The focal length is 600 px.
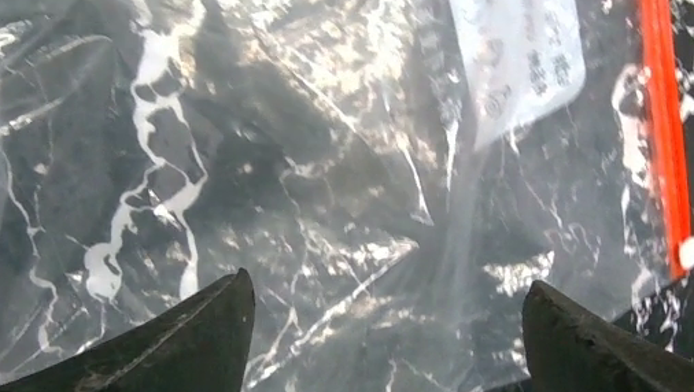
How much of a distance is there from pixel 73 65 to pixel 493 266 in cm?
17.2

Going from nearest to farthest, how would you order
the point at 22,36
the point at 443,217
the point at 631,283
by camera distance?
the point at 22,36, the point at 443,217, the point at 631,283

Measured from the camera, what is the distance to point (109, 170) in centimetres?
19.0

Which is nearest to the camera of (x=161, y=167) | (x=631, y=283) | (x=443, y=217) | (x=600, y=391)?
(x=600, y=391)

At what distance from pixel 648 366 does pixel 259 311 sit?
15.9 cm

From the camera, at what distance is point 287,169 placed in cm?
20.8

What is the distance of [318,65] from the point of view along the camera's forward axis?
0.201 metres

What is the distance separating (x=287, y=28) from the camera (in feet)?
0.637

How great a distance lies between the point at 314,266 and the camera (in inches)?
8.77

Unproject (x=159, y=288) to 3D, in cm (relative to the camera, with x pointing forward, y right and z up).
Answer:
(20.7, -6.3, -3.2)

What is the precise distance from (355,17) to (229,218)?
0.263ft

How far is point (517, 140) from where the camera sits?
235 millimetres

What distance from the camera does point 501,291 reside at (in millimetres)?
255

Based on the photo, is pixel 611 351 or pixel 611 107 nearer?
pixel 611 351

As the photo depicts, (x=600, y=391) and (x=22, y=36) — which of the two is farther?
(x=22, y=36)

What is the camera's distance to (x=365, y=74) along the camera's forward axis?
0.207m

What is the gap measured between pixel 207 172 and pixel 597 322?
0.444ft

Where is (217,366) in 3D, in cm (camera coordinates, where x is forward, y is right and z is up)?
(12.3, -2.6, -3.5)

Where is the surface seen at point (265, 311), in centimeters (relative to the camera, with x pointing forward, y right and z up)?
(22.2, -3.0, -4.3)

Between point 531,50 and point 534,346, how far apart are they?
0.438ft

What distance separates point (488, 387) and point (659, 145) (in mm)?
136

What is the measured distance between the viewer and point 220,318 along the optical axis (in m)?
0.127

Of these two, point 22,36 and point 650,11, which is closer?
point 22,36
